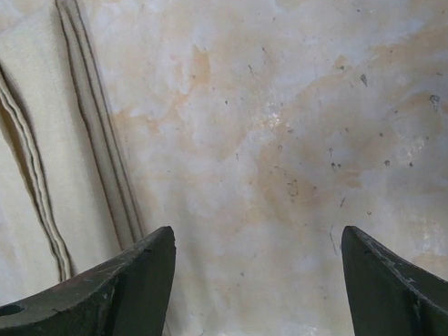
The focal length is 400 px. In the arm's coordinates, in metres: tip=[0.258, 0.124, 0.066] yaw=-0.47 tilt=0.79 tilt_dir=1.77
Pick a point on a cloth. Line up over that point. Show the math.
Cloth: pixel (36, 120)
Spot straight below the gripper: (318, 195)
Error right in the picture ≈ -0.230 m
Error up in the picture ≈ 0.020 m
Picture right, in the arm's axes = (cos(yaw), sin(yaw)) = (cos(-0.47), sin(-0.47)) = (0.892, -0.453)
Picture up, in the arm's axes = (-sin(yaw), cos(yaw)) = (0.453, 0.892)
Move = error right × picture right + error up × picture up = -0.230 × (0.892, -0.453) + 0.020 × (0.453, 0.892) = (-0.196, 0.122) m
Goal = tip + move = (0.258, 0.124) + (-0.196, 0.122) = (0.062, 0.246) m
Distance to move = √((-0.196)² + 0.122²) = 0.231 m
Lined up to begin with (within 0.02 m)? 0.231 ≥ 0.02, so no
